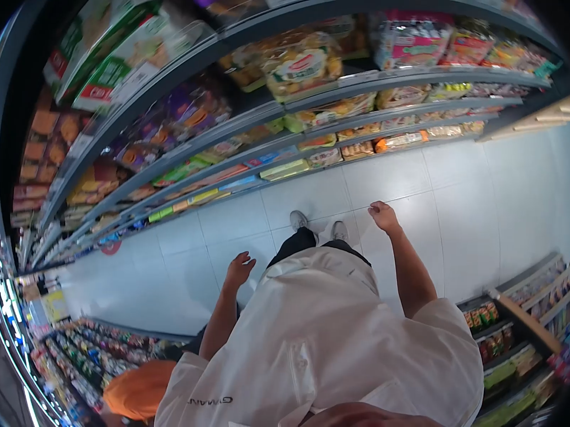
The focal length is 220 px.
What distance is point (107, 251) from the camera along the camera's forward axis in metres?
2.257

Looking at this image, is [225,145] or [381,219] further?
[225,145]

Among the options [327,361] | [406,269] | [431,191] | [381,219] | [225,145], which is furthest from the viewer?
[431,191]

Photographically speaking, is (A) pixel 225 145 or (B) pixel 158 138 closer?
(B) pixel 158 138

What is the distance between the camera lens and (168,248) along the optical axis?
1.873m

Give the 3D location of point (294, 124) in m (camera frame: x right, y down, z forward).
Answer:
(0.033, -0.305, 0.704)

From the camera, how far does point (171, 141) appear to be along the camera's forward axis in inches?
22.16

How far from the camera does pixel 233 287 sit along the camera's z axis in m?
0.582

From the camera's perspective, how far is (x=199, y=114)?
0.466 metres

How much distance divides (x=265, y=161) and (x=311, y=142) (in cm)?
25.2

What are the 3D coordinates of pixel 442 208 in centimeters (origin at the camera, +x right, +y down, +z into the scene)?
(108.8, -5.1, 122.3)

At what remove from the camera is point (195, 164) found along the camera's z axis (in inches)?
31.82

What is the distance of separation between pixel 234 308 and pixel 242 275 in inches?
4.82

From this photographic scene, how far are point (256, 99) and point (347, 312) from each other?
1.841 ft

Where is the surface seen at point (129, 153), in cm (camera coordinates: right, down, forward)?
(-47.3, -19.4, 53.3)

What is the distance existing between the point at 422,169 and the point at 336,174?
0.610m

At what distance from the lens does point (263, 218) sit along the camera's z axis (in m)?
1.579

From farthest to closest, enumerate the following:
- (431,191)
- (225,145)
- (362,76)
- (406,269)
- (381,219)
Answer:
(431,191), (225,145), (381,219), (406,269), (362,76)

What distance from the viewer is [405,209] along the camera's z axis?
1355 millimetres

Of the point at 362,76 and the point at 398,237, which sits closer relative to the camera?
the point at 362,76

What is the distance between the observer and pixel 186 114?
1.474 feet

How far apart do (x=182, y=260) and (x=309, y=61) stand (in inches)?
75.94

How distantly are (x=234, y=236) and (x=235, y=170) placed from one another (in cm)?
70.1
